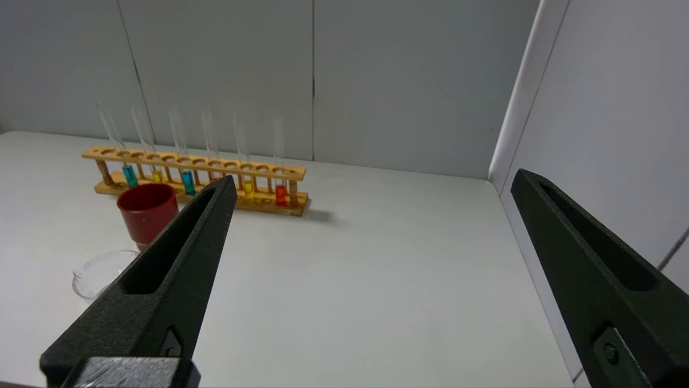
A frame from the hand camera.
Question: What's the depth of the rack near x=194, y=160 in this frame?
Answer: About 65.3 centimetres from the camera.

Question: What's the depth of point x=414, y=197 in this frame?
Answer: About 74.6 centimetres from the camera.

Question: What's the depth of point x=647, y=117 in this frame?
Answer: About 35.6 centimetres from the camera.

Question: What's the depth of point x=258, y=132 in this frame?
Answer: About 83.5 centimetres from the camera.

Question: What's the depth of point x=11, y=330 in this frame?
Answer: About 44.9 centimetres from the camera.

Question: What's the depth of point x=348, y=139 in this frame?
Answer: About 81.1 centimetres from the camera.

